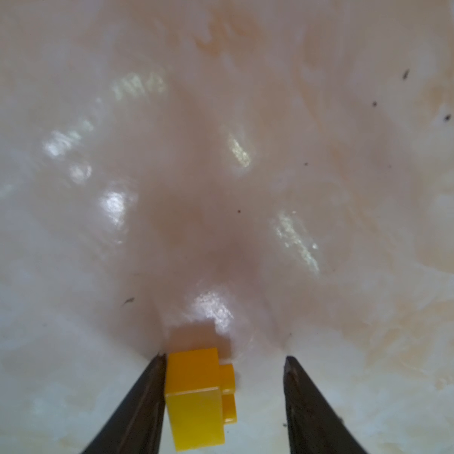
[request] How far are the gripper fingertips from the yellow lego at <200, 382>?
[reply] 1.0 centimeters.
